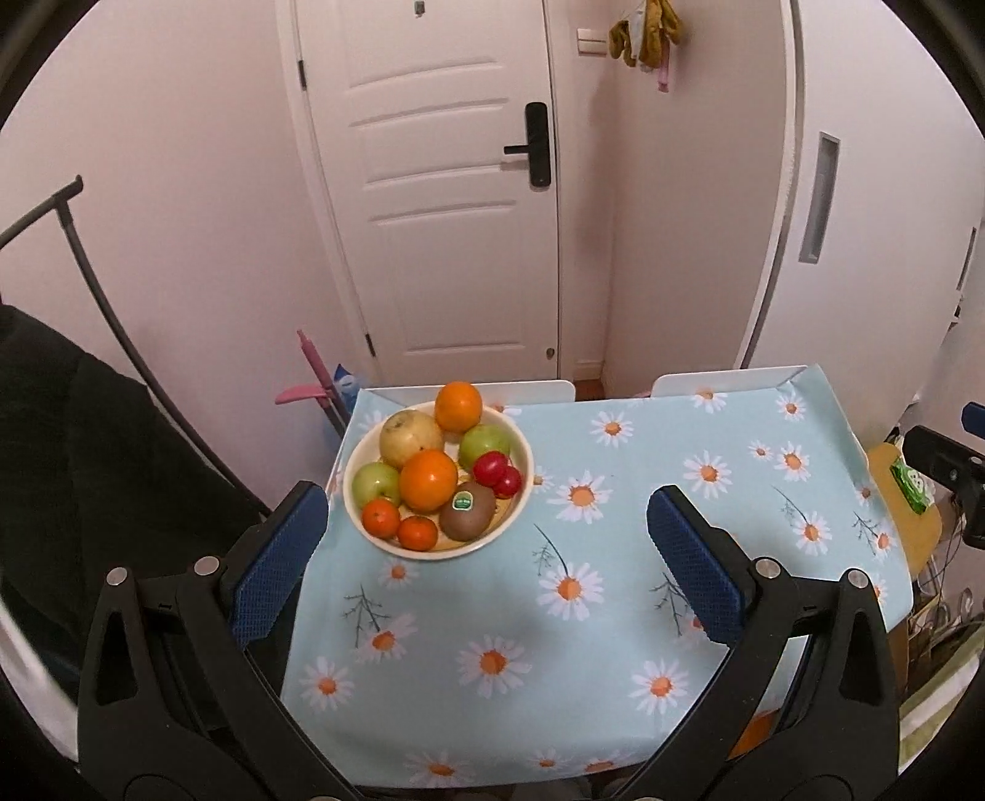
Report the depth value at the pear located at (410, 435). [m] 0.364
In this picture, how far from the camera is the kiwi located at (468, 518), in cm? 31.1
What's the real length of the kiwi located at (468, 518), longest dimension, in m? 0.058
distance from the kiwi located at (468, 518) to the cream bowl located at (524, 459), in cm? 8.2
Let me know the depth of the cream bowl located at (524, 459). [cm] 36.0
